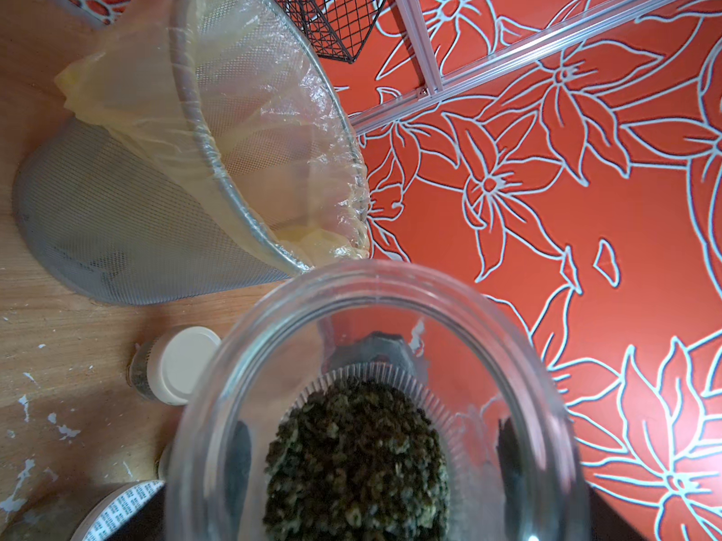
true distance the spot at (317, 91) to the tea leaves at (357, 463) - 0.39 m
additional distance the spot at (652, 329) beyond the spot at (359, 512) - 0.46 m
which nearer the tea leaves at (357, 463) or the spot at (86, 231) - the tea leaves at (357, 463)
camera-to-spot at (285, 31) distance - 0.32 m
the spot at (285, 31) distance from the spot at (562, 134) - 0.57 m
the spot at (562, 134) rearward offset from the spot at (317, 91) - 0.23 m
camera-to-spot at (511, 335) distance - 0.08 m
